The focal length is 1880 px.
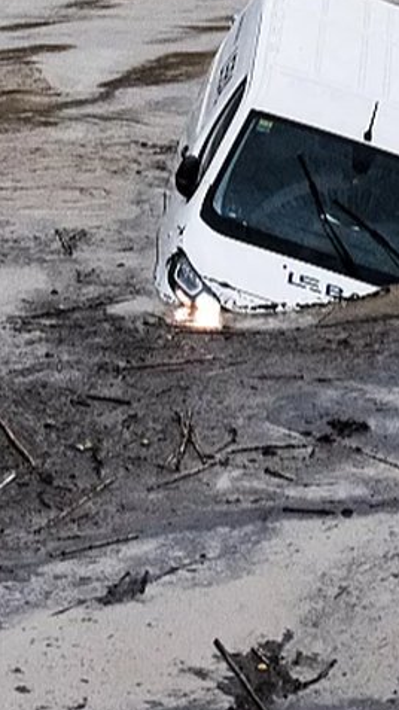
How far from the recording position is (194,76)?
13.2 meters

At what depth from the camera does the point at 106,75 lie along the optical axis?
1308cm

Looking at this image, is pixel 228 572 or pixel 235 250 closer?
pixel 228 572

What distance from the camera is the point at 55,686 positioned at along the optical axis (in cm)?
558

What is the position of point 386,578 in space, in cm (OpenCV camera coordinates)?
(61, 73, 622)

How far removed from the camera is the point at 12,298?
846cm

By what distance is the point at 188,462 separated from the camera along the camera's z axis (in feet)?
22.7

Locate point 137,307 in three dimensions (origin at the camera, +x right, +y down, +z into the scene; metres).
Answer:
(-0.28, -0.21, 8.41)

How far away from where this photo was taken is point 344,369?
306 inches

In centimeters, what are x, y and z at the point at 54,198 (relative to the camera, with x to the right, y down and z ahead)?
(-80, -86, 1038)

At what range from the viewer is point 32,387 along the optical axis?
744cm

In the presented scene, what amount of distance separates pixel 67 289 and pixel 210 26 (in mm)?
6174

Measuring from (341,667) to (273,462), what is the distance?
1.34m

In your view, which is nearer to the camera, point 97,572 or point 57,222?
point 97,572

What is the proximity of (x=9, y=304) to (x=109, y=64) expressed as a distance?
5.29 metres

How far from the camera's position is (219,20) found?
572 inches

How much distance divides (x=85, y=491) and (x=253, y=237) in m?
2.10

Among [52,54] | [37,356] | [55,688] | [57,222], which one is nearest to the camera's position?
[55,688]

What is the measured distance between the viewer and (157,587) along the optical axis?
6.11 meters

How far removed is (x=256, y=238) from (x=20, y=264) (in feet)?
4.13

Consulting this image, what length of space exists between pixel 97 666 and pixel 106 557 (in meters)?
0.63

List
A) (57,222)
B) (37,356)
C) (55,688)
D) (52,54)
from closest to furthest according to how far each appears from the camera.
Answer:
(55,688) < (37,356) < (57,222) < (52,54)

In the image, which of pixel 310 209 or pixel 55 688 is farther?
pixel 310 209
